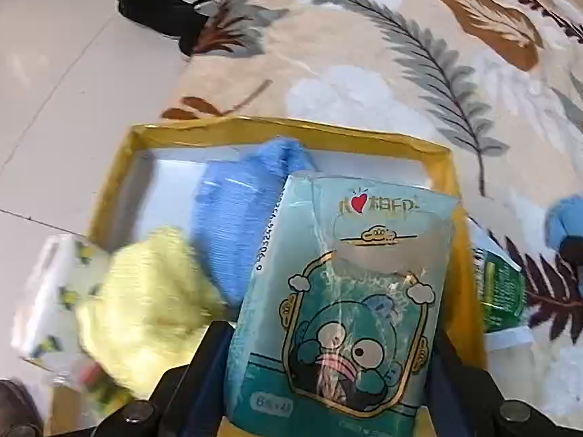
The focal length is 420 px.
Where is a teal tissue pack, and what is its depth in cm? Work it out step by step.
Position in the image: (341, 326)
Endpoints: (244, 298), (434, 336)
Apparent size = √((434 - 244)² + (336 - 298)²) = 194 px
True size ≈ 5.1 cm
Depth = focal length · true size / apparent size = 420 · 5.1 / 194 = 11.0 cm
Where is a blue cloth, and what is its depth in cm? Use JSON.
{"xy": [575, 217], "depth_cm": 26.2}
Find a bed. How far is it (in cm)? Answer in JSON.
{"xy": [398, 33], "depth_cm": 34.2}
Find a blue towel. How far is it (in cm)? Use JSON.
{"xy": [237, 204], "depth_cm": 18.4}
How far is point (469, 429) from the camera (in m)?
0.073
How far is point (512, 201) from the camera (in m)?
0.282
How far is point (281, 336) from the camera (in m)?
0.102
